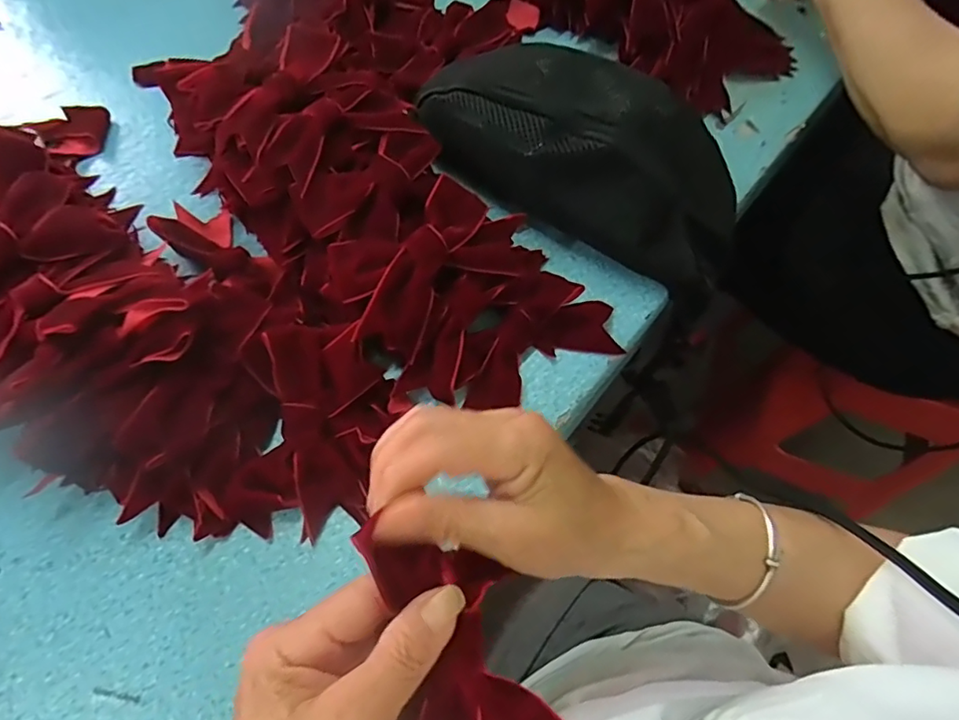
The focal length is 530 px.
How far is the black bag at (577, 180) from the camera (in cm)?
41.5
